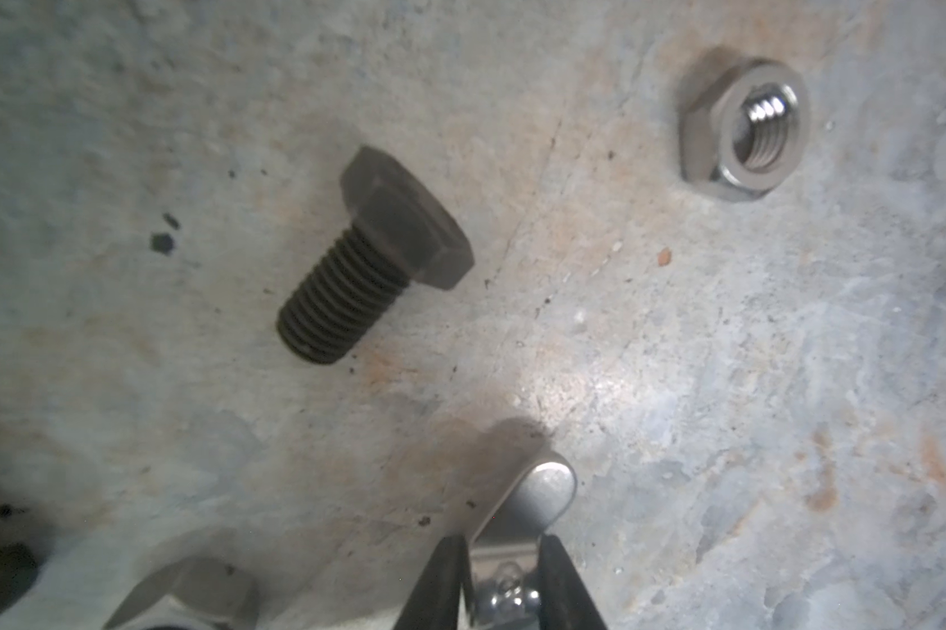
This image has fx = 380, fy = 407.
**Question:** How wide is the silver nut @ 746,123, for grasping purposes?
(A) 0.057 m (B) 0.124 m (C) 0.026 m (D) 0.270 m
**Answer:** (C)

